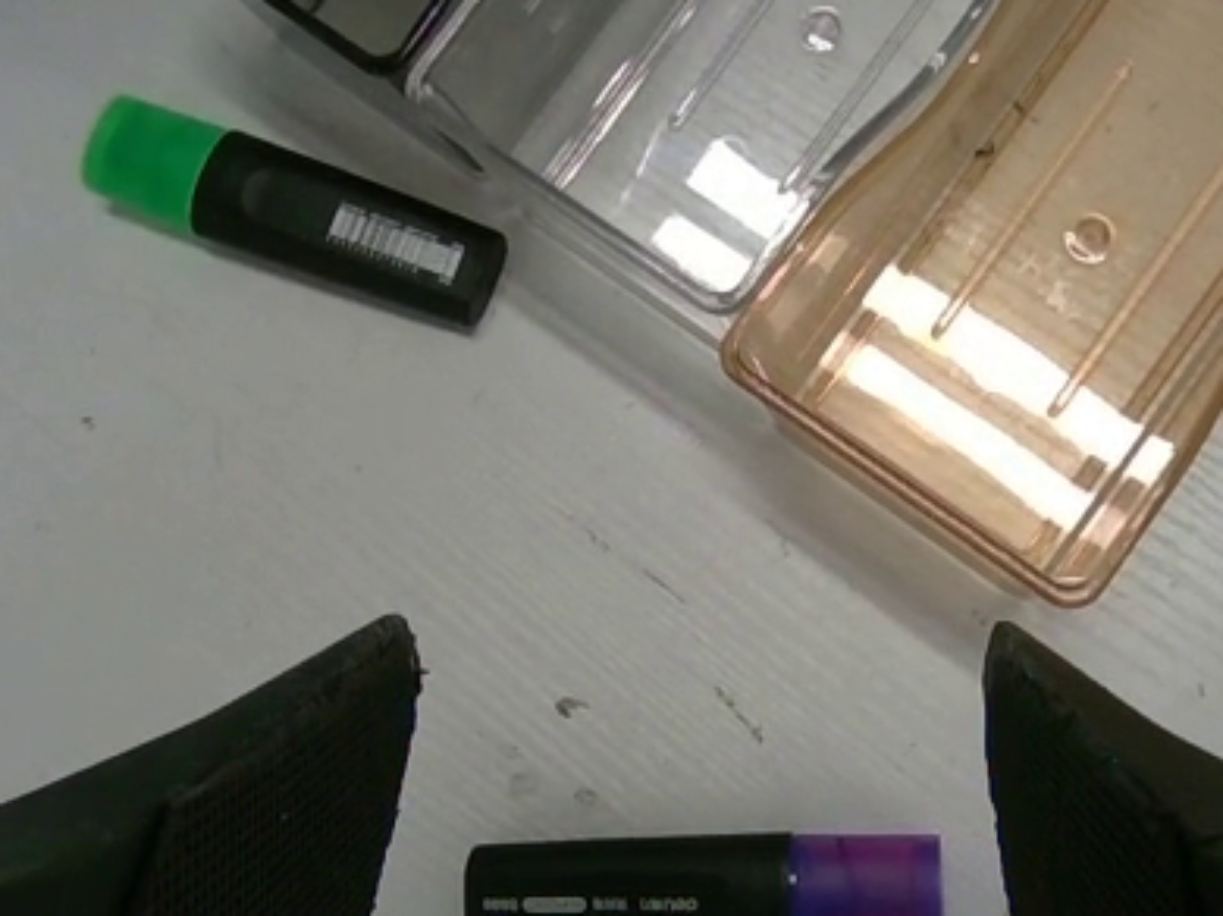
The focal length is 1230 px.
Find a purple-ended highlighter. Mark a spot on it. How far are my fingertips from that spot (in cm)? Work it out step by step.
Where the fingertips would meet: pixel (694, 648), depth ≈ 14.9 cm
Purple-ended highlighter: pixel (763, 898), depth ≈ 25.9 cm
Ahead = object depth - fingertip depth = 25.9 - 14.9 = 11.0 cm
Right of the fingertips ≈ 1.0 cm
Down from the fingertips ≈ 6.5 cm
Total distance = √(ahead² + right² + down²) = √(11.0² + 1.0² + 6.5²) = 12.8 cm
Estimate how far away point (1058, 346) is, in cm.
28.0
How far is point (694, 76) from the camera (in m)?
0.296
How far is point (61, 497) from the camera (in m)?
0.303
